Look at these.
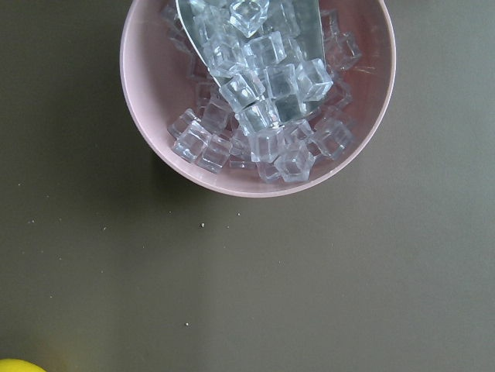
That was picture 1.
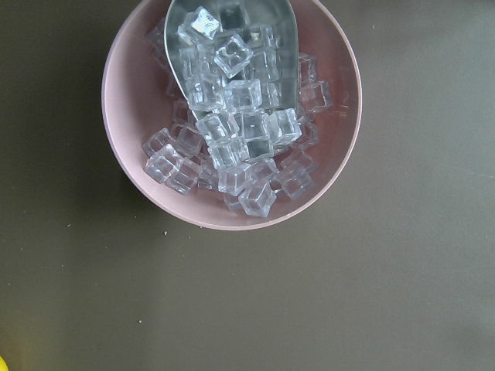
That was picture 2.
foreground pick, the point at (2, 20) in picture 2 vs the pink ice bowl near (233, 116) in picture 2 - the pink ice bowl near (233, 116) in picture 2
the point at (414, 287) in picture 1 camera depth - 353 mm
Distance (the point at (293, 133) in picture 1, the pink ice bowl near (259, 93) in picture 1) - 41 mm
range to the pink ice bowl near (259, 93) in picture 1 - 267 mm
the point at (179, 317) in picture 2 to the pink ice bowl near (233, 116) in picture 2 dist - 232 mm
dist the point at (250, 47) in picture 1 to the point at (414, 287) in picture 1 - 275 mm
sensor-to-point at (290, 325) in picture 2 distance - 394 mm
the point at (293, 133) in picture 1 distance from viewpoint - 281 mm
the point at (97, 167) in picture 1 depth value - 360 mm
